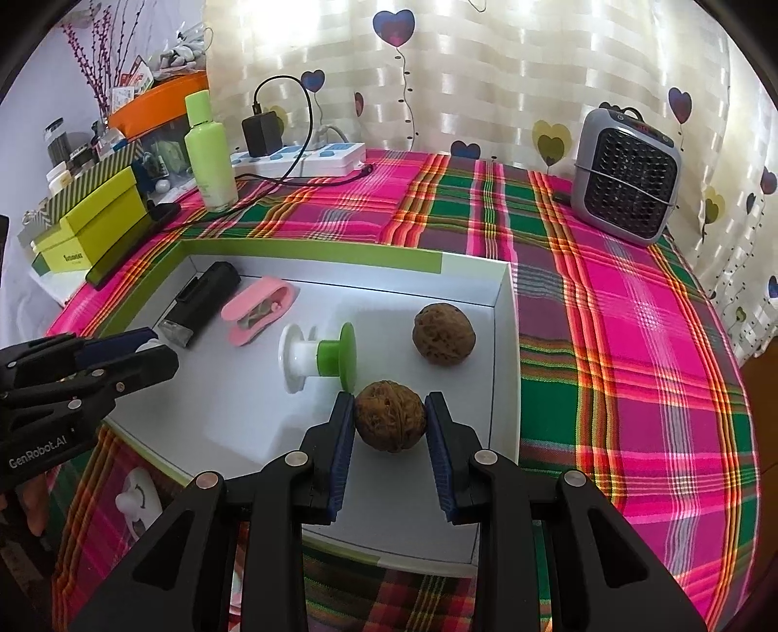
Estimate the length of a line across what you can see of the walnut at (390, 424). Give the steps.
Actual size: about 2.8 cm
Opposite edges: (390, 381), (390, 452)
Size in the image = 452 - 381 = 71 px
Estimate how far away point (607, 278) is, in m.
0.198
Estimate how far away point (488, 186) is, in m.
0.307
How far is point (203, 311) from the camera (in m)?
0.169
